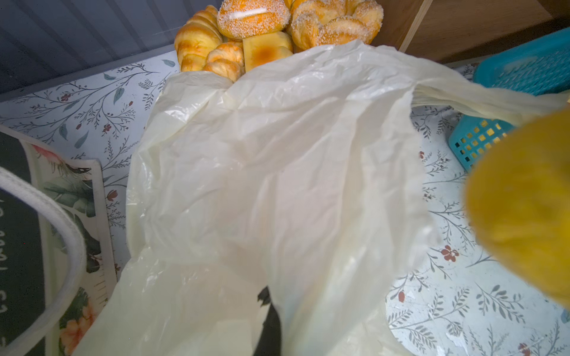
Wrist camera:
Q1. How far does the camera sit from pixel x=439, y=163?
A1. Roughly 28.4 centimetres

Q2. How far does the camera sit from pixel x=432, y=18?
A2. Roughly 26.3 centimetres

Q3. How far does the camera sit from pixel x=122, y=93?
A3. Roughly 34.6 centimetres

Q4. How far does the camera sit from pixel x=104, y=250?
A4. Roughly 25.9 centimetres

